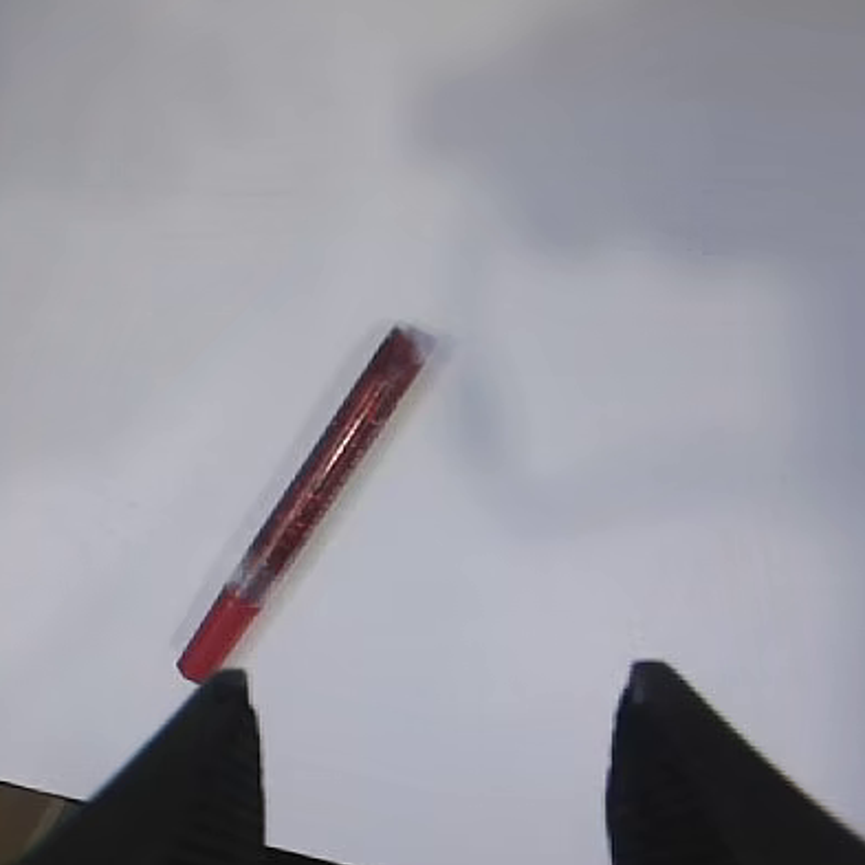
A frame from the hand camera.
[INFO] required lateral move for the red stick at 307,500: left
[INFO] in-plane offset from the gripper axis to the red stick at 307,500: left 0.033 m, then down 0.071 m
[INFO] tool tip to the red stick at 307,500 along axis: 0.197 m
